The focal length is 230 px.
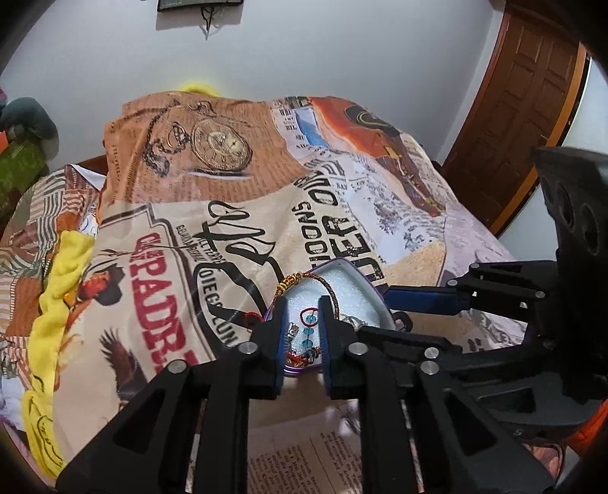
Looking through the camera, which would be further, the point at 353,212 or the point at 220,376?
the point at 353,212

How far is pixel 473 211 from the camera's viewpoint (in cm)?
158.6

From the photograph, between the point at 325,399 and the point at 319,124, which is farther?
the point at 319,124

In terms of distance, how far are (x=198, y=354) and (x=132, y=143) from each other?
0.35m

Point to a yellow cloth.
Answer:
(65, 274)

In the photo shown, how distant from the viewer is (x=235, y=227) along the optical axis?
0.908 feet

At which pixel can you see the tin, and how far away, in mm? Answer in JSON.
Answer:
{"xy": [374, 293], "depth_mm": 177}

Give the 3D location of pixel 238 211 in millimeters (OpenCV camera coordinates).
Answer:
(-95, -48, 324)

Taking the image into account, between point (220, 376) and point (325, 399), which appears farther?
point (325, 399)

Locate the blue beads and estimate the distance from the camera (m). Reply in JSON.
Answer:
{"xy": [310, 317], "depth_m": 0.166}

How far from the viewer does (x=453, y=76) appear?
3.892 ft

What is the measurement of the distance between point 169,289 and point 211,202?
196mm

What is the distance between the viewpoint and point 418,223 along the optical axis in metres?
0.26

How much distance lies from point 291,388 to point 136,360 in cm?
12.1

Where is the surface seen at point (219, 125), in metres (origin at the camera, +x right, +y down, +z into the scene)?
(-0.175, -0.245, 0.411)

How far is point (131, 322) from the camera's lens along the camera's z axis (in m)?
0.14

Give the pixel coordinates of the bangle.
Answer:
[304,279]

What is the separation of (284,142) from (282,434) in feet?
1.72

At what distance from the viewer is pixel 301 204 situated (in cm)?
26.2

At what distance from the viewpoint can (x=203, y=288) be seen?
0.18 m

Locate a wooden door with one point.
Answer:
(532, 95)

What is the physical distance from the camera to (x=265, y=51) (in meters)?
0.86
